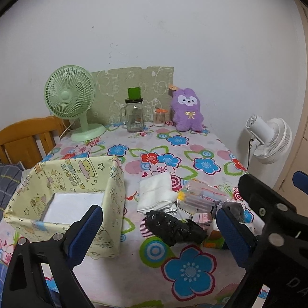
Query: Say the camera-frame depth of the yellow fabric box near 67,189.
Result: around 0.281 metres
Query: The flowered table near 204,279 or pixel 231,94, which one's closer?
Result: the flowered table near 204,279
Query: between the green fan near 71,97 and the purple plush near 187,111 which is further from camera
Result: the purple plush
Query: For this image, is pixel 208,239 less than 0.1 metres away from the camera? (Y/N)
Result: N
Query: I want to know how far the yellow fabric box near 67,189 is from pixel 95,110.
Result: around 0.520 metres
